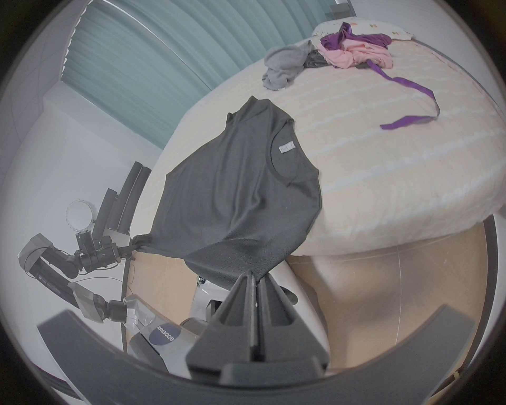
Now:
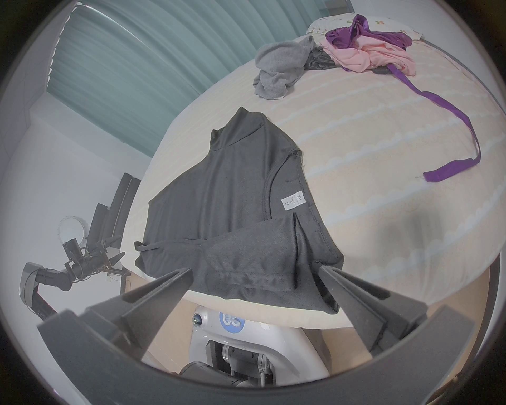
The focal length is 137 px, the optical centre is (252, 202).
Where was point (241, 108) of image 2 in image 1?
[252, 97]
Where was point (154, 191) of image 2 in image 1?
[172, 165]
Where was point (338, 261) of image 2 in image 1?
[316, 175]
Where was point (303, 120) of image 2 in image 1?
[297, 102]
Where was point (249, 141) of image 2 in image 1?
[257, 118]
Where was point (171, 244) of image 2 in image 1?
[189, 197]
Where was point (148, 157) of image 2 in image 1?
[159, 147]
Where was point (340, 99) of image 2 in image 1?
[325, 87]
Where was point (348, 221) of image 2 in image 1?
[322, 154]
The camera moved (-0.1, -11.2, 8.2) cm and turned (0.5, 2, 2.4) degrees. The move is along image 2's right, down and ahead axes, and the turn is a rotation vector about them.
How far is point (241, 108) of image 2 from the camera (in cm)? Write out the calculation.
In image 1: (252, 97)
Lens distortion: too large to triangulate
Depth by eye ≈ 35.3 cm
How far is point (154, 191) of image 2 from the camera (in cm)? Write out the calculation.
In image 1: (172, 165)
Lens distortion: too large to triangulate
Depth by eye ≈ 56.1 cm
